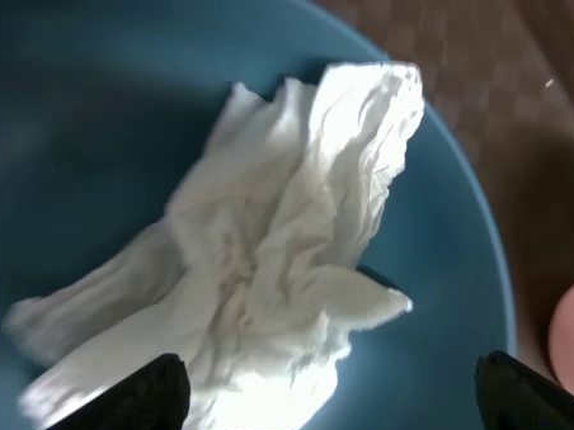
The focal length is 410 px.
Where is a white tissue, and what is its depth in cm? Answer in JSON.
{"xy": [231, 289], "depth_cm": 12.3}
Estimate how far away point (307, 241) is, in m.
0.119
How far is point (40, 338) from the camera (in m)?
0.133
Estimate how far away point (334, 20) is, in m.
0.110
